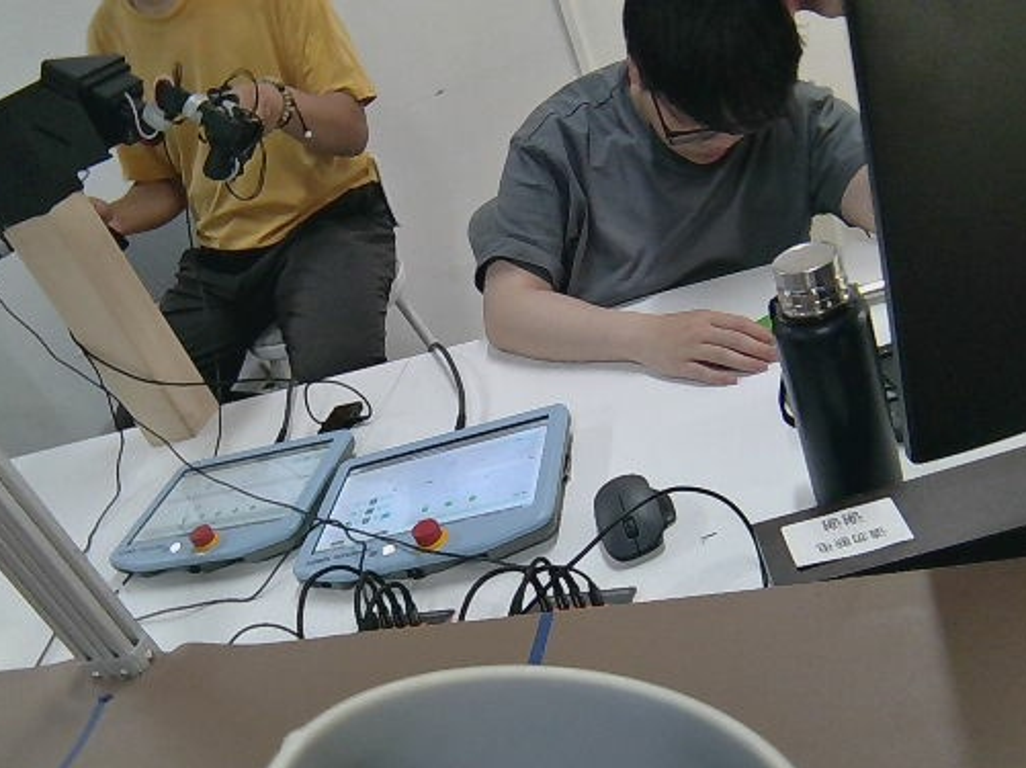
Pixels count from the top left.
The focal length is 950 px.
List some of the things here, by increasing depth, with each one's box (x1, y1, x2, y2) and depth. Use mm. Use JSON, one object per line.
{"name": "black thermos bottle", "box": [770, 242, 901, 506], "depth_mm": 693}
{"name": "black computer mouse", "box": [594, 473, 676, 561], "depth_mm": 851}

